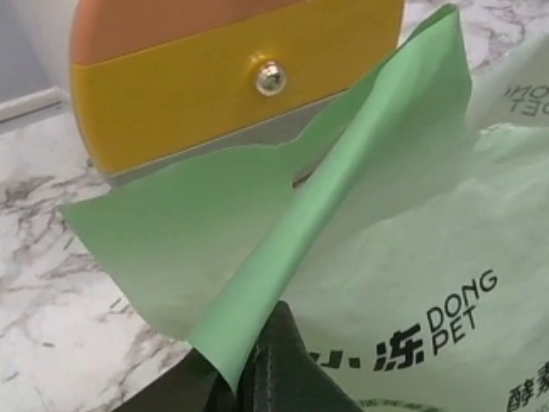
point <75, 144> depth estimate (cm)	57.0
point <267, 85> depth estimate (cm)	41.0
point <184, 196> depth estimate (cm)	16.3
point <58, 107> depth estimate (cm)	61.1
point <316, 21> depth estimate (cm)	41.3
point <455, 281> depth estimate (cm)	17.6
